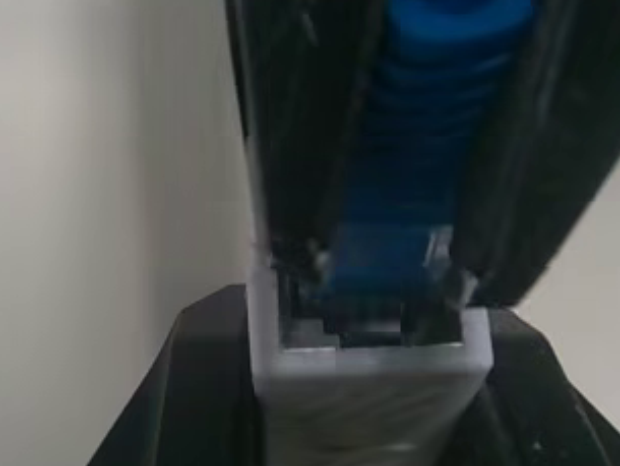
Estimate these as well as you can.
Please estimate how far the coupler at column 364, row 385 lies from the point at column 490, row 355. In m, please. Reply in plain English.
It comes to 0.011 m.

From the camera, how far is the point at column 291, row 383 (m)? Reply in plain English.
Roughly 0.068 m.

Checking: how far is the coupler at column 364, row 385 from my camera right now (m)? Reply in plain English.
Roughly 0.068 m.

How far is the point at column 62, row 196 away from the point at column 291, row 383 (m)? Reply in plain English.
roughly 0.057 m

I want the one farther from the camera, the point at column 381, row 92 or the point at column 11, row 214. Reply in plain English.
My answer is the point at column 11, row 214.

